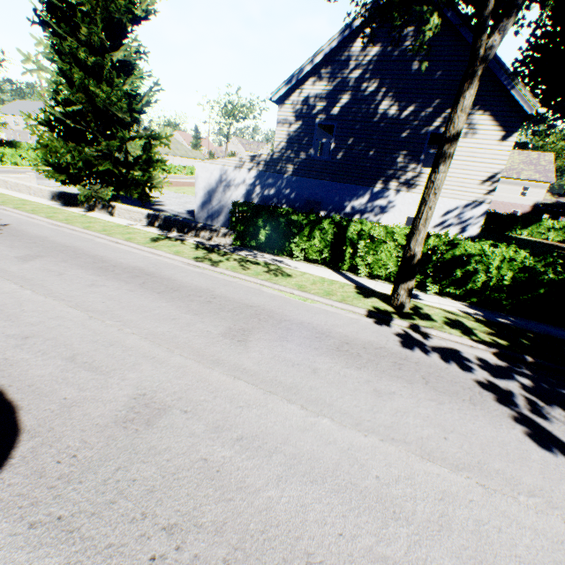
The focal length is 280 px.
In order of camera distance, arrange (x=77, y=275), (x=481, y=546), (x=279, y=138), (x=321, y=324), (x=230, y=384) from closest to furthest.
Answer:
(x=481, y=546)
(x=230, y=384)
(x=321, y=324)
(x=77, y=275)
(x=279, y=138)

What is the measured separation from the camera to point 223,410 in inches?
181

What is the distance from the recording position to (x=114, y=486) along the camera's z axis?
133 inches

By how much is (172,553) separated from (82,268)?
8.72m

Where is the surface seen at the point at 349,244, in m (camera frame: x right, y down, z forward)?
(2.74, -1.54, 11.62)

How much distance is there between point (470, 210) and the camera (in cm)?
1214

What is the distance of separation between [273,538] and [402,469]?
2.06 meters

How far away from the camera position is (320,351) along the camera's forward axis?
6484 mm

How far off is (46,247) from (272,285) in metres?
8.49

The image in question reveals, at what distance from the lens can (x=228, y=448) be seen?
157 inches

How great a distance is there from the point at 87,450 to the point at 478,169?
14910mm

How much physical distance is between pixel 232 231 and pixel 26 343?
28.8 ft

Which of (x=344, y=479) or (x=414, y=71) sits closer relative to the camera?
(x=344, y=479)

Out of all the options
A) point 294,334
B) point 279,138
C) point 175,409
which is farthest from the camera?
point 279,138

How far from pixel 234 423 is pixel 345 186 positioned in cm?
1233

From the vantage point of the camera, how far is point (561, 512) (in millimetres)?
3771

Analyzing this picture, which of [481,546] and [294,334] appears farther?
[294,334]

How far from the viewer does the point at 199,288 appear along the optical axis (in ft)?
29.0

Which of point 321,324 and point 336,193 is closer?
point 321,324

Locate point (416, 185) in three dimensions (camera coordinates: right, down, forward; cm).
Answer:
(600, -433, 1266)

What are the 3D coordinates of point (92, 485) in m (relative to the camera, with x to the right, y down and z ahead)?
(-2.26, 2.42, 3.36)

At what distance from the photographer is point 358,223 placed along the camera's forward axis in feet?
37.5

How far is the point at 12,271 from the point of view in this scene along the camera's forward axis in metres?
8.24
